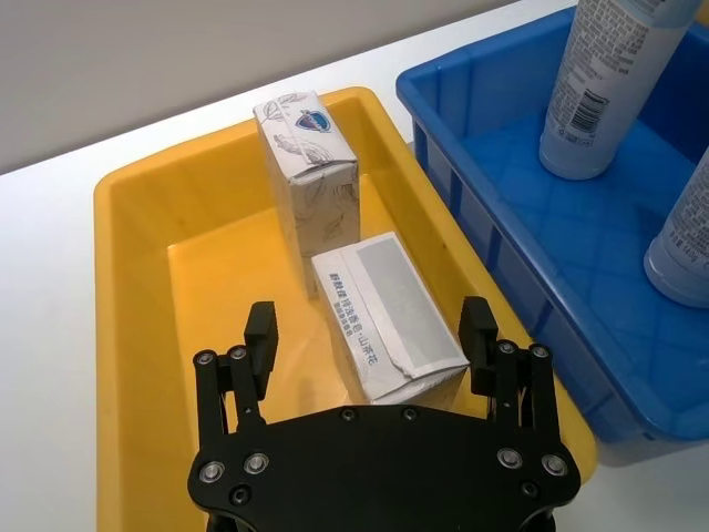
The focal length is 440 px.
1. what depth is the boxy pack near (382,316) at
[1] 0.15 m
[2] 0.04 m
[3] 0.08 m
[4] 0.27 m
[1] 0.15 m
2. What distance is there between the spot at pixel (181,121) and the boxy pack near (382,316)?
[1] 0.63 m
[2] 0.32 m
[2] 0.32 m
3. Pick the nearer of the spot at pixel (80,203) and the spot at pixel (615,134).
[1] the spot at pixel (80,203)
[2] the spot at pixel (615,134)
[2] the spot at pixel (615,134)
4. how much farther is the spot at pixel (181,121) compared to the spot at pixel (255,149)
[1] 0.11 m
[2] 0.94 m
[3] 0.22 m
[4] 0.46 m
[1] 0.11 m
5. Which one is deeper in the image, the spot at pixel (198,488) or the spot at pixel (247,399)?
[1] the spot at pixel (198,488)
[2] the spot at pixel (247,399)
[2] the spot at pixel (247,399)
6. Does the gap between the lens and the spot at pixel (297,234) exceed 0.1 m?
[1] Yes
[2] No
[1] Yes
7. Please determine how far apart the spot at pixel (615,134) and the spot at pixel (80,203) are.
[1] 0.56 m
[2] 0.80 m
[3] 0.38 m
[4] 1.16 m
[3] 0.38 m
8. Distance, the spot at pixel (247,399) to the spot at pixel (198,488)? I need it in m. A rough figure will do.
0.04 m
